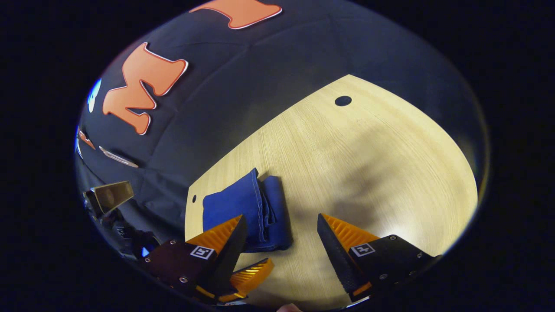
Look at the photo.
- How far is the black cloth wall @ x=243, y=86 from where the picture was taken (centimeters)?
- 36 cm
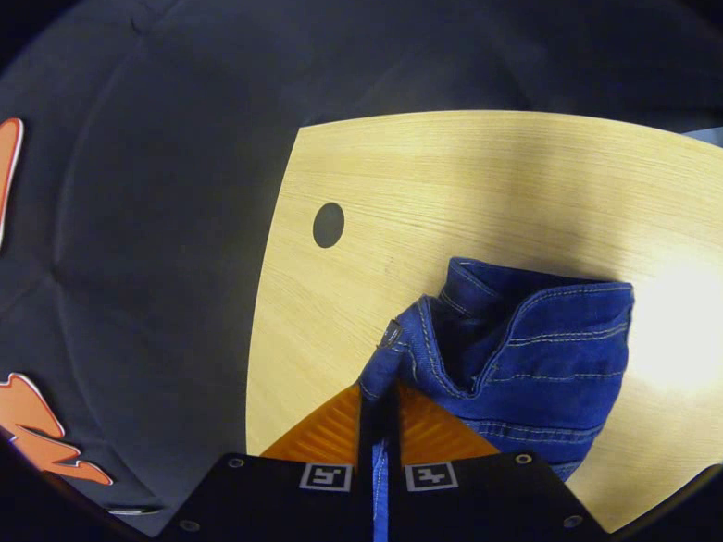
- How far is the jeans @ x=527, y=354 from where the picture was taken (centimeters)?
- 14 cm
